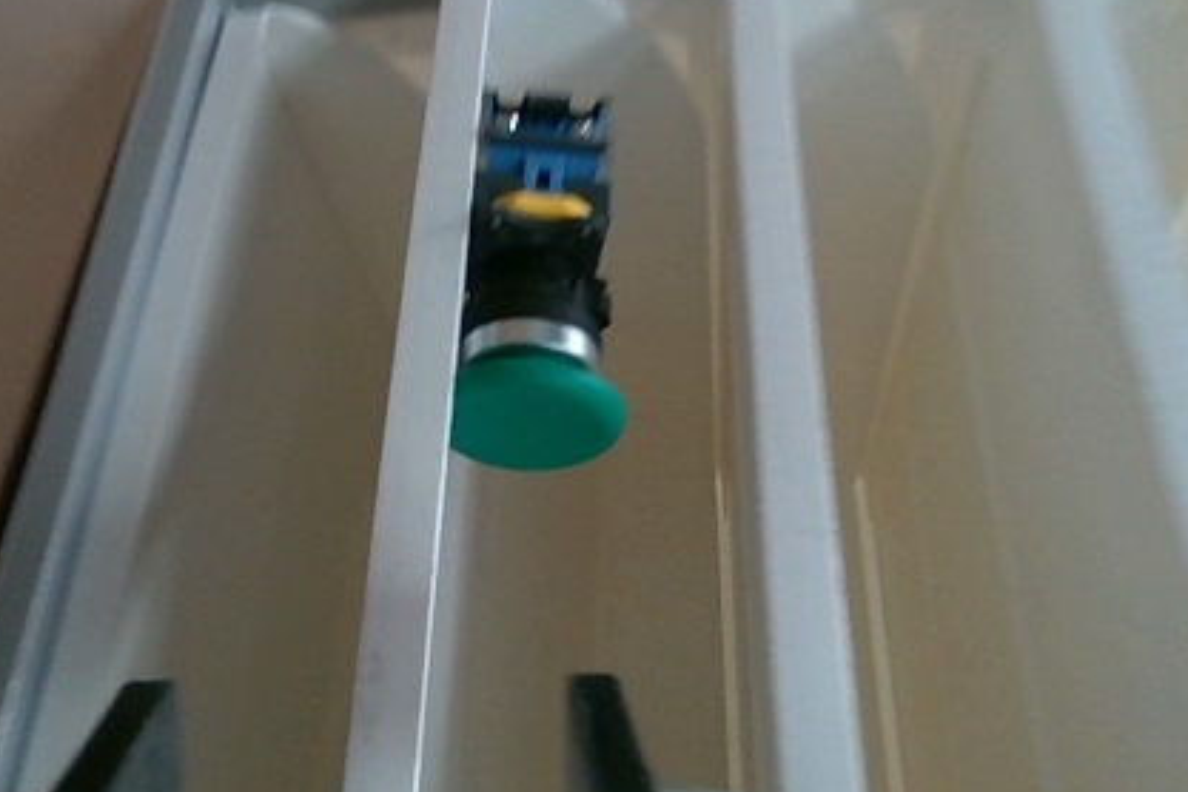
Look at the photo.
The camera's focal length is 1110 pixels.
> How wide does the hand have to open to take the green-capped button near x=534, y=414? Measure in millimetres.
32
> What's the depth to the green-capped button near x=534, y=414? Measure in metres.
0.204
